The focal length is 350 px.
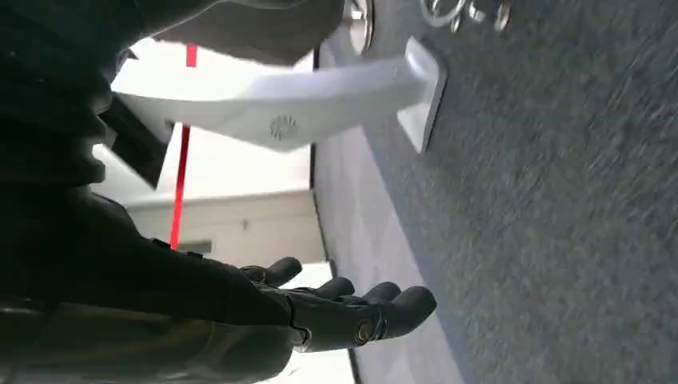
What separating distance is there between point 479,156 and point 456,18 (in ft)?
1.360

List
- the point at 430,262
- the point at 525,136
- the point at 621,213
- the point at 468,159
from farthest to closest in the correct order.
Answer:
the point at 430,262
the point at 468,159
the point at 525,136
the point at 621,213

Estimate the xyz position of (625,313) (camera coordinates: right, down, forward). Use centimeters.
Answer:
(52.4, 21.7, 62.8)

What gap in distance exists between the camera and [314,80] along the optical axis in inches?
45.13

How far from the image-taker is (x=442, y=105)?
3.837 ft

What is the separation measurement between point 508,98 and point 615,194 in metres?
0.341

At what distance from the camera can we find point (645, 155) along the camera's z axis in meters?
0.560

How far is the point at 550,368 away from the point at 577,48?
72.8 centimetres

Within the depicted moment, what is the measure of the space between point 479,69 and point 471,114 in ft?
0.414

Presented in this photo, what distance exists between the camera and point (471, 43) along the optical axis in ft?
3.176

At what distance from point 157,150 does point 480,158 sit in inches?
38.71

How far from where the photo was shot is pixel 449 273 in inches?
50.35

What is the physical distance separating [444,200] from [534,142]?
1.575 feet

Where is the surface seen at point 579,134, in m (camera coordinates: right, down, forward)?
(0.469, -0.117, 0.671)

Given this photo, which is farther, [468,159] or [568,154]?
[468,159]

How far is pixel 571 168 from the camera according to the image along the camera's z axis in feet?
2.296

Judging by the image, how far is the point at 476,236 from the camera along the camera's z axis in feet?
3.523

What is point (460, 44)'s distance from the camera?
3.345 ft

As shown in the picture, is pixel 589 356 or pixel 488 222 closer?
pixel 589 356

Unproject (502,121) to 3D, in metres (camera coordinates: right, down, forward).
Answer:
(0.420, -0.190, 0.888)

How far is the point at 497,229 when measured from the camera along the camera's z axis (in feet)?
3.174

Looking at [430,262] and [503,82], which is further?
[430,262]

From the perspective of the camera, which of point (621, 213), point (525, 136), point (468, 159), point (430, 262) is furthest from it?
point (430, 262)
